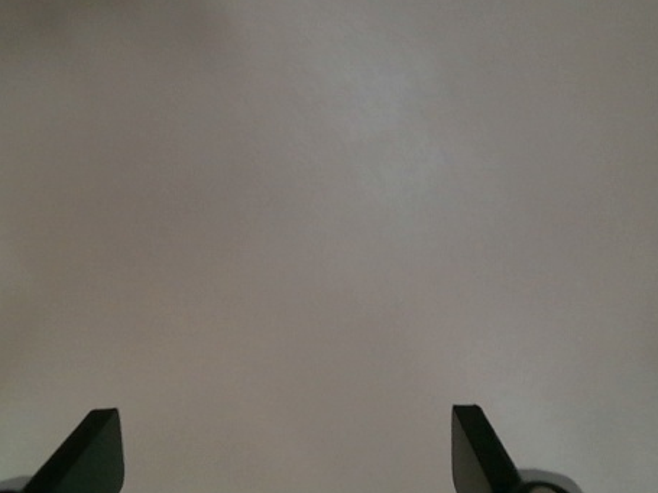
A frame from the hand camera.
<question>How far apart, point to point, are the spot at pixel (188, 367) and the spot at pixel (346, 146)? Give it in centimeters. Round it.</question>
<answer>Roughly 31 centimeters in a straight line.</answer>
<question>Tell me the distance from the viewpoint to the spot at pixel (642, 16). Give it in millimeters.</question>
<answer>510 millimeters or so.</answer>
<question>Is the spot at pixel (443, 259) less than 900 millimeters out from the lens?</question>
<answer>yes</answer>
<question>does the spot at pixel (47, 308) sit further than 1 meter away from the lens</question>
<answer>no</answer>
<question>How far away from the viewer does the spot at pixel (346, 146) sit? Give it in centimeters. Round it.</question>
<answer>Roughly 53 centimeters.</answer>
